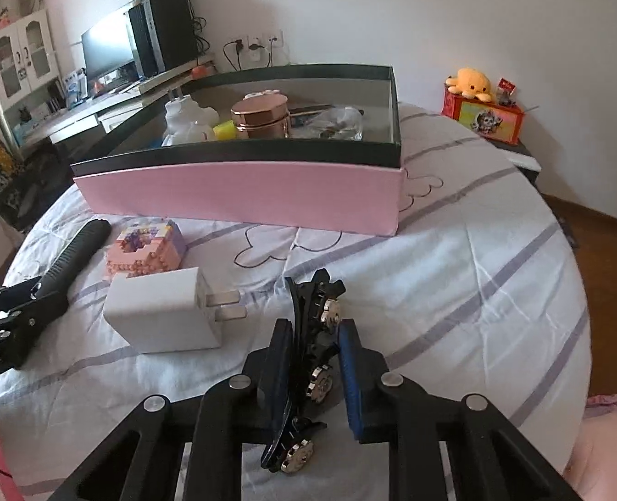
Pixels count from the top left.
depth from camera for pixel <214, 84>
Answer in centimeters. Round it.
Looks like 33 centimeters.
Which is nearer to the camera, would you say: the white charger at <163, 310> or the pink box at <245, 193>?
The white charger, by the look of it.
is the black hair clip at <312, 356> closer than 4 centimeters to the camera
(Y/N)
N
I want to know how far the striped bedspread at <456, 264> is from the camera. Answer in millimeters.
The depth is 140 millimeters.
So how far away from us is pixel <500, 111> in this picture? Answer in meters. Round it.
Pixel <500, 111> sits about 0.81 meters away.
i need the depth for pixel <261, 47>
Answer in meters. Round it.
Roughly 1.04 meters from the viewpoint.
